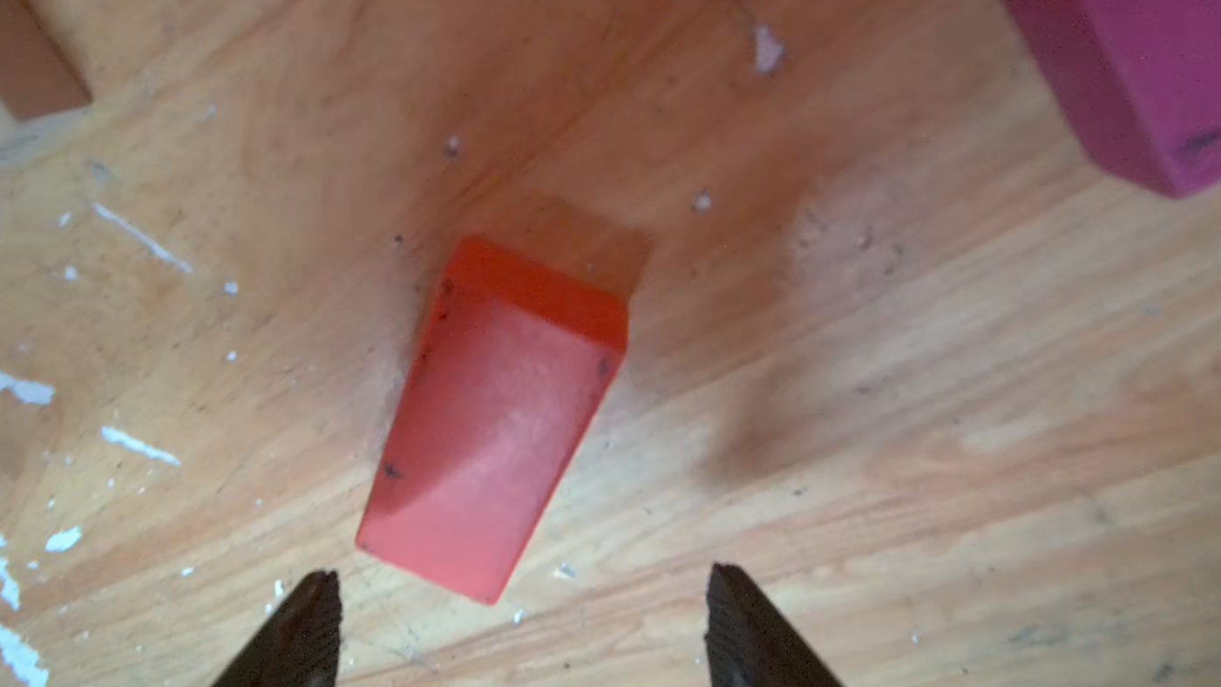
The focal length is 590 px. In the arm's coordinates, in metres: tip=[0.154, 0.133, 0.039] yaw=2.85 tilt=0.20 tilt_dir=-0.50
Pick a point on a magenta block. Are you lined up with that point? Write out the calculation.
Magenta block: at (1198, 16)
Where the gripper would land: (544, 543)
Error right in the image ≈ 0.067 m
Error up in the image ≈ 0.083 m
Image right, in the arm's axes = (cos(yaw), sin(yaw)) = (cos(2.85), sin(2.85)) = (-0.958, 0.287)
Image up, in the arm's axes = (-sin(yaw), cos(yaw)) = (-0.287, -0.958)
Move = error right × image right + error up × image up = 0.067 × (-0.958, 0.287) + 0.083 × (-0.287, -0.958) = (-0.088, -0.060) m
New position = tip + move = (0.154, 0.133) + (-0.088, -0.060) = (0.066, 0.073) m
Distance to move = √((-0.088)² + (-0.060)²) = 0.107 m
Lined up (within 0.02 m)? 0.107 ≥ 0.02, so no
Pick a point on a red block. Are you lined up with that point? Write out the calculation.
Red block: at (524, 336)
Where the gripper would land: (544, 543)
Error right in the image ≈ -0.004 m
Error up in the image ≈ 0.040 m
Image right, in the arm's axes = (cos(yaw), sin(yaw)) = (cos(2.85), sin(2.85)) = (-0.958, 0.287)
Image up, in the arm's axes = (-sin(yaw), cos(yaw)) = (-0.287, -0.958)
Move = error right × image right + error up × image up = -0.004 × (-0.958, 0.287) + 0.040 × (-0.287, -0.958) = (-0.008, -0.039) m
New position = tip + move = (0.154, 0.133) + (-0.008, -0.039) = (0.146, 0.094) m
Distance to move = √((-0.008)² + (-0.039)²) = 0.040 m
Lined up (within 0.02 m)? 0.040 ≥ 0.02, so no
